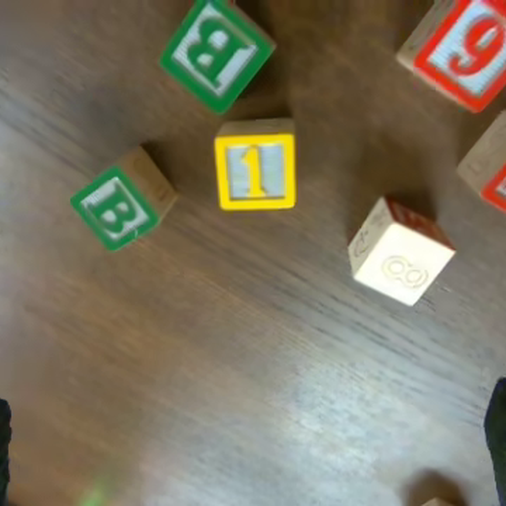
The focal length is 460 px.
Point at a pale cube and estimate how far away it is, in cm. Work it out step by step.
Location: (401, 253)
Endpoints: (360, 229), (436, 277)
Span in the image = √((436 - 360)² + (277 - 229)²) = 90 px
Real span ≈ 3.8 cm
Depth = focal length × real span / span in the image = 460 × 3.8 / 90 = 19.4 cm
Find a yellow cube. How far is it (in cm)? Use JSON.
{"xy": [255, 167], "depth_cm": 17.9}
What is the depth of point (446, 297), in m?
0.226
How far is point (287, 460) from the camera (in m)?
0.295
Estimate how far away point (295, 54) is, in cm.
18.6
